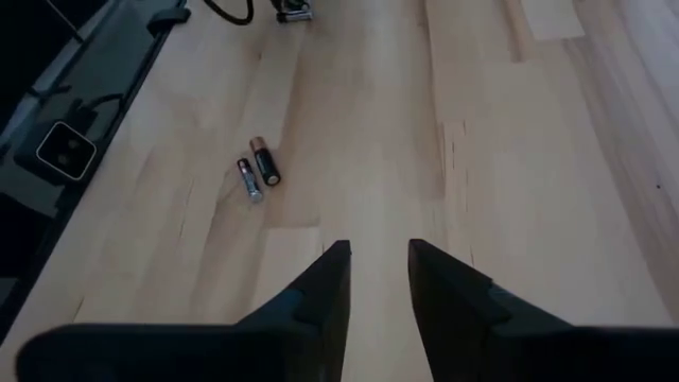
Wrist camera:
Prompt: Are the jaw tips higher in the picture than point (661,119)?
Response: no

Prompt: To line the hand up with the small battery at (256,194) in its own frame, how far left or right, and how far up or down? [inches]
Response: left by 3.2in and down by 1.7in

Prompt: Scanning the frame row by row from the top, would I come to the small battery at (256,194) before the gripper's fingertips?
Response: yes

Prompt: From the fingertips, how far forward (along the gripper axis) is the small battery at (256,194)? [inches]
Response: 6.5in

